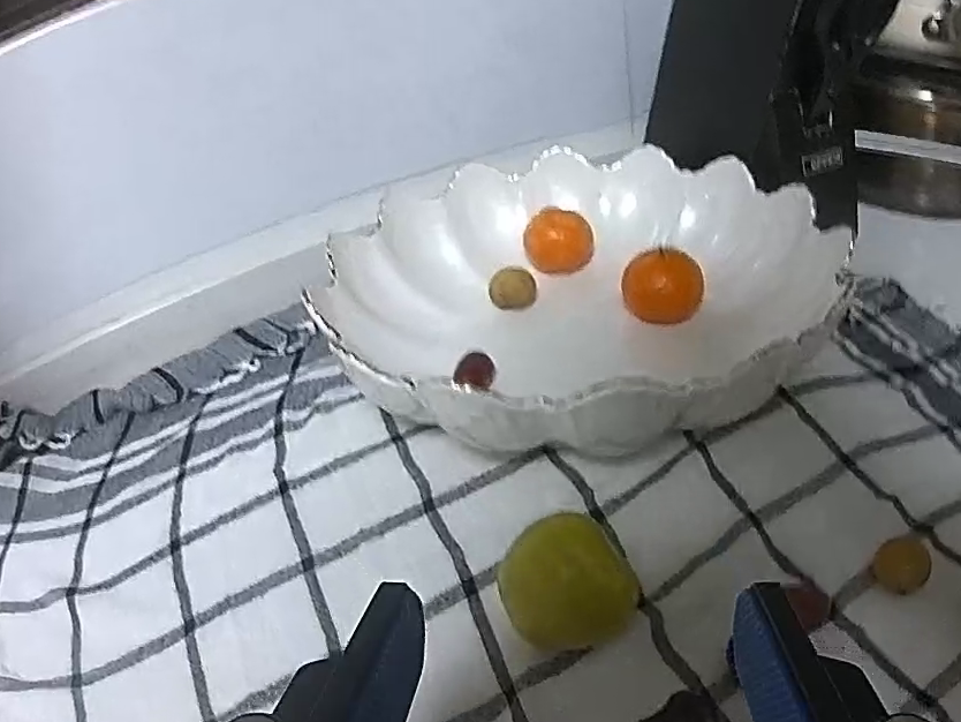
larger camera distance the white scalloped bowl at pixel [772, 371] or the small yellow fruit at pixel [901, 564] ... The white scalloped bowl.
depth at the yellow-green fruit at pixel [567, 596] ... 225 mm.
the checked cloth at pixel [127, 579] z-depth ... 284 mm.
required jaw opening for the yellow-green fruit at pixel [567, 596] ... 44 mm.
